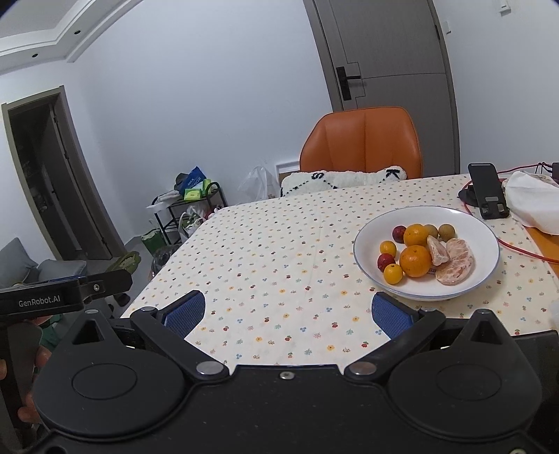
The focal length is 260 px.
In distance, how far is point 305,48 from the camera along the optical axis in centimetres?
141.7

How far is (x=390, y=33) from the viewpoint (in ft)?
4.03

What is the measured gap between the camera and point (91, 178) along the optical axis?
2.09 m

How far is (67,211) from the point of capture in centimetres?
233.3

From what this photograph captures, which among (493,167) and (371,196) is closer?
(493,167)

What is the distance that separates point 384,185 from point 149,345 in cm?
61.0

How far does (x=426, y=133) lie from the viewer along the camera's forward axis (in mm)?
1532

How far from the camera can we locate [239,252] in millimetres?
487

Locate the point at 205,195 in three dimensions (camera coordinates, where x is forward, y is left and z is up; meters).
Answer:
(1.896, 0.616, 0.271)

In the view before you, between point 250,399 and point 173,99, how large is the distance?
2.21 meters

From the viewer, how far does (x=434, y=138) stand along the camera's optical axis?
1531mm

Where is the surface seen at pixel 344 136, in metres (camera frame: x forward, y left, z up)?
(0.906, -0.209, 0.348)

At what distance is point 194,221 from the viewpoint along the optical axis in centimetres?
182.1

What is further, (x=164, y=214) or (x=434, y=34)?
(x=164, y=214)

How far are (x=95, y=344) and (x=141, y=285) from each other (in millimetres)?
2186

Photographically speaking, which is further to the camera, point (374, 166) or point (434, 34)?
point (434, 34)

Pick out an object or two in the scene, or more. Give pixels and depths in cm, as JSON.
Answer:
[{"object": "dotted tablecloth", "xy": [273, 251], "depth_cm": 46.0}, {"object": "orange chair", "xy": [363, 143], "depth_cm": 88.5}, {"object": "white bowl", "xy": [370, 258], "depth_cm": 34.4}]

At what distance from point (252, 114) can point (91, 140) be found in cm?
183.4
